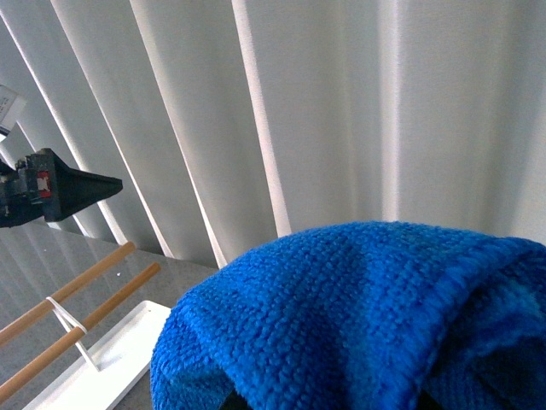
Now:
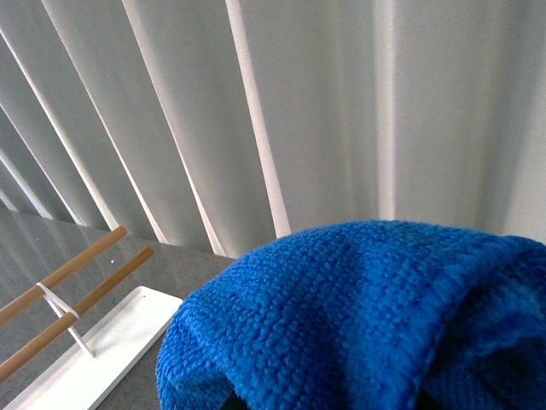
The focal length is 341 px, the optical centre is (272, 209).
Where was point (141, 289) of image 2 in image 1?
[146, 303]
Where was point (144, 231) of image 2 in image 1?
[150, 243]
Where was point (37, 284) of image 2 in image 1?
[47, 298]
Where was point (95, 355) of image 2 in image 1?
[100, 369]
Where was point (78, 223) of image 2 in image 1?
[85, 234]
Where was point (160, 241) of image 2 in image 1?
[166, 254]
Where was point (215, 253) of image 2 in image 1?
[219, 267]
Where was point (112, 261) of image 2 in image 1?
[118, 274]
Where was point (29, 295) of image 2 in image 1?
[39, 309]
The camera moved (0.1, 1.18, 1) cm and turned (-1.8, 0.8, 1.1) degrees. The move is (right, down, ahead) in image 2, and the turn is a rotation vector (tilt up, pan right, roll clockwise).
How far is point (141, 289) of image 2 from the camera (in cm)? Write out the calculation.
Match in image 1: (146, 303)
Lens distortion: small
Corrected for the turn = (146, 303) rotated by (1.8, -0.8, -1.1) degrees = (143, 294)
Parallax in y = 294 - 289 = 5 px, too small to triangulate
Depth ≈ 56.9 cm
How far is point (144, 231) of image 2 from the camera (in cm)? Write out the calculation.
Match in image 1: (150, 243)
Lens distortion: small
Corrected for the turn = (150, 243) rotated by (1.8, -0.8, -1.1) degrees = (146, 235)
Parallax in y = 235 - 231 = 4 px, too small to triangulate
Depth ≈ 74.2 cm
